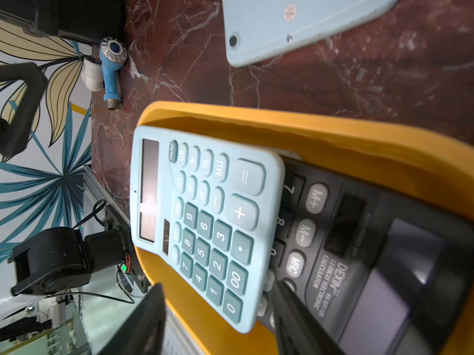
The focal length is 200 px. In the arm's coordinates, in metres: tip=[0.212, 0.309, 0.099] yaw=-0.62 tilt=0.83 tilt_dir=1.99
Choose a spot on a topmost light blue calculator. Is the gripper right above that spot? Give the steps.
Topmost light blue calculator: at (207, 183)
Spot straight below the gripper: (261, 263)
Offset right in the image ~ -0.045 m
Offset up in the image ~ 0.042 m
Image right, in the arm's axes = (cos(yaw), sin(yaw)) = (cos(-0.62), sin(-0.62)) = (0.814, -0.581)
Image up, in the arm's axes = (-sin(yaw), cos(yaw)) = (0.581, 0.814)
Move = offset right * image right + offset up * image up = -0.045 * (0.814, -0.581) + 0.042 * (0.581, 0.814) = (-0.012, 0.060) m
New position = tip + move = (0.212, 0.309) + (-0.012, 0.060) = (0.200, 0.369) m
Distance to move = sqrt((-0.012)**2 + 0.060**2) = 0.061 m
Lined up (within 0.02 m)? 0.061 >= 0.02, so no
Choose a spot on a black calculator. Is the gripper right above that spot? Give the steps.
Black calculator: at (375, 257)
Spot straight below the gripper: (261, 263)
Offset right in the image ~ 0.052 m
Offset up in the image ~ 0.012 m
Image right, in the arm's axes = (cos(yaw), sin(yaw)) = (cos(-0.62), sin(-0.62)) = (0.814, -0.581)
Image up, in the arm's axes = (-sin(yaw), cos(yaw)) = (0.581, 0.814)
Move = offset right * image right + offset up * image up = 0.052 * (0.814, -0.581) + 0.012 * (0.581, 0.814) = (0.049, -0.020) m
New position = tip + move = (0.212, 0.309) + (0.049, -0.020) = (0.261, 0.289) m
Distance to move = sqrt(0.049**2 + (-0.020)**2) = 0.053 m
Lined up (within 0.02 m)? 0.053 >= 0.02, so no
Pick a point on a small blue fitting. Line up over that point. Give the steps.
Small blue fitting: at (113, 55)
Spot straight below the gripper: (261, 263)
Offset right in the image ~ -0.287 m
Offset up in the image ~ 0.211 m
Image right, in the arm's axes = (cos(yaw), sin(yaw)) = (cos(-0.62), sin(-0.62)) = (0.814, -0.581)
Image up, in the arm's axes = (-sin(yaw), cos(yaw)) = (0.581, 0.814)
Move = offset right * image right + offset up * image up = -0.287 * (0.814, -0.581) + 0.211 * (0.581, 0.814) = (-0.111, 0.339) m
New position = tip + move = (0.212, 0.309) + (-0.111, 0.339) = (0.101, 0.648) m
Distance to move = sqrt((-0.111)**2 + 0.339**2) = 0.357 m
Lined up to begin with (within 0.02 m)? 0.357 >= 0.02, so no
